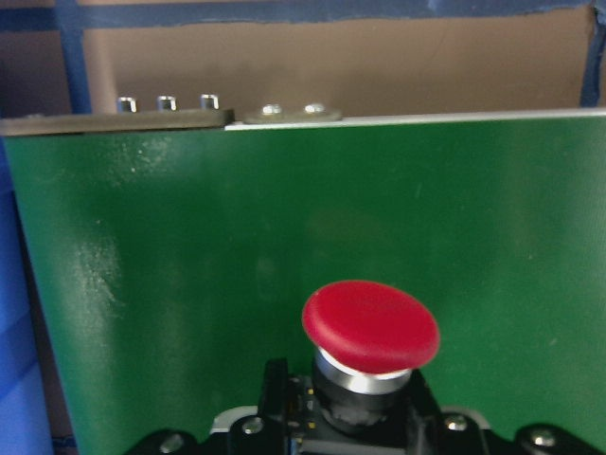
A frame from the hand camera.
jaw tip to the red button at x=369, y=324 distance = 0.05 metres.
